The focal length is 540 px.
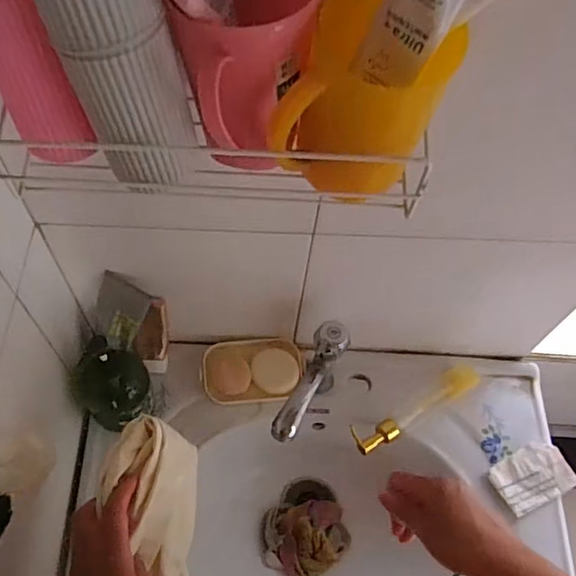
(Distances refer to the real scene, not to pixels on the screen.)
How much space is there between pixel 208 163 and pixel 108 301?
1.075 feet

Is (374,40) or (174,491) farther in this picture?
(174,491)

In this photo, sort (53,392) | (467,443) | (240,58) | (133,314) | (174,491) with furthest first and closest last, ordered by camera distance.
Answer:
1. (467,443)
2. (133,314)
3. (53,392)
4. (174,491)
5. (240,58)

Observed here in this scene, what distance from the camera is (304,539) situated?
0.683 metres

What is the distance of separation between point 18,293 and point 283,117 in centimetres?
31.9

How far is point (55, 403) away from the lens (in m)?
0.575

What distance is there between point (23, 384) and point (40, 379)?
0.041 metres

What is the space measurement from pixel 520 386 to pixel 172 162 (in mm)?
609

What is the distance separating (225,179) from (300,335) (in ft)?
1.261

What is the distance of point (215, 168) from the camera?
0.363 meters

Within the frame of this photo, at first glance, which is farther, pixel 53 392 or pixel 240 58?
pixel 53 392

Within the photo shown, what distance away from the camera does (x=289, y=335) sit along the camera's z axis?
709mm

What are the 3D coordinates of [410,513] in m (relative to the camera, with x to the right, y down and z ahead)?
(0.103, 0.194, 0.439)

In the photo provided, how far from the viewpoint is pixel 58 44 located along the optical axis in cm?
28.8

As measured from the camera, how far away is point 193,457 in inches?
20.81

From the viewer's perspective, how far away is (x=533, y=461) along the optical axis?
685 mm

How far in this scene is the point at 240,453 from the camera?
70.4 cm

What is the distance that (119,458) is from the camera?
0.441 m

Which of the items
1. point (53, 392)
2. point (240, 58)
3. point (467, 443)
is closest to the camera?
point (240, 58)

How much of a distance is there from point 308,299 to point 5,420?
15.48 inches

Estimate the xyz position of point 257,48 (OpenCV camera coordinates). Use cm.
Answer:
(-1.8, -12.0, 29.8)

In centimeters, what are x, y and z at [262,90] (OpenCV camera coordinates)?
(-1.6, -10.4, 31.2)

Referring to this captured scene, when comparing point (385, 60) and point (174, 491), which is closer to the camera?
point (385, 60)
